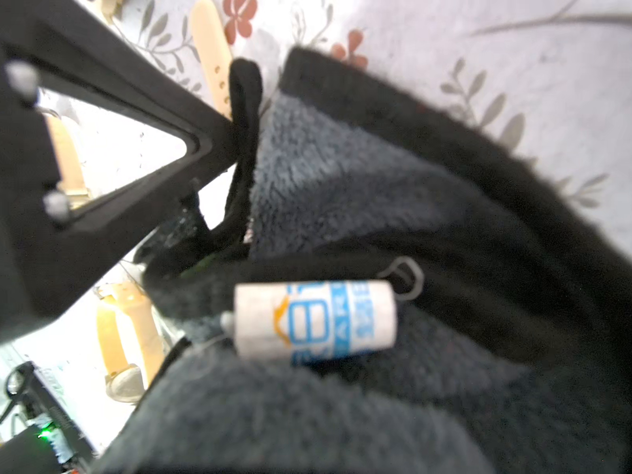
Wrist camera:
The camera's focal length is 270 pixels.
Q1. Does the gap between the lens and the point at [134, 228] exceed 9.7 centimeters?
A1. No

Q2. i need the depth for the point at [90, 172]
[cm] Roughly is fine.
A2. 15 centimeters

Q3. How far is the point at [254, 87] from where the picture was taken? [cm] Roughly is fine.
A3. 9 centimeters

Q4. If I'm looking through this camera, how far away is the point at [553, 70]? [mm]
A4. 66 millimeters

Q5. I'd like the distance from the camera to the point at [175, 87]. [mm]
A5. 72 millimeters

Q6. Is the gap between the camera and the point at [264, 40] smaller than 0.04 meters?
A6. No

